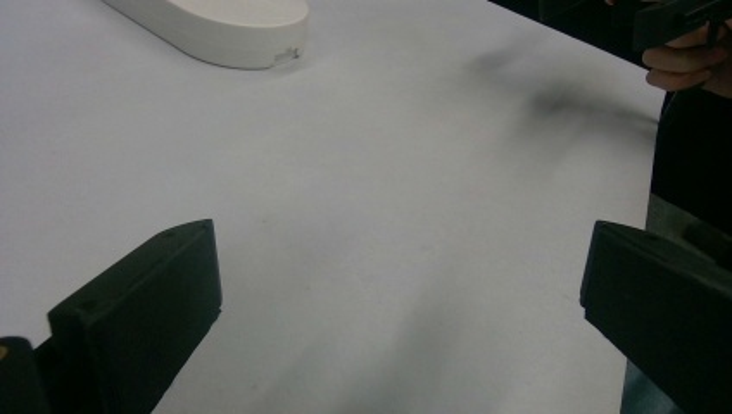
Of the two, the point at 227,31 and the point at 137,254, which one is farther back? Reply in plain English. The point at 227,31 is more distant.
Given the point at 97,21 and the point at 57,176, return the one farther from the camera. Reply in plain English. the point at 97,21
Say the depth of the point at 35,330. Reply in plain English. The point at 35,330 sits about 12.2 centimetres away.
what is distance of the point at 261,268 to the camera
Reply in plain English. Looks like 15.9 centimetres.
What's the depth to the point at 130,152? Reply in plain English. 18.4 centimetres, roughly.
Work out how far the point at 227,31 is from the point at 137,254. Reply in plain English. About 20.6 centimetres apart.
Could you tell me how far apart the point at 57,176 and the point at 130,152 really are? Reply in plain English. It comes to 3.1 centimetres.
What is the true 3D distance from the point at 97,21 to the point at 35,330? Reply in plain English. roughly 22.6 centimetres
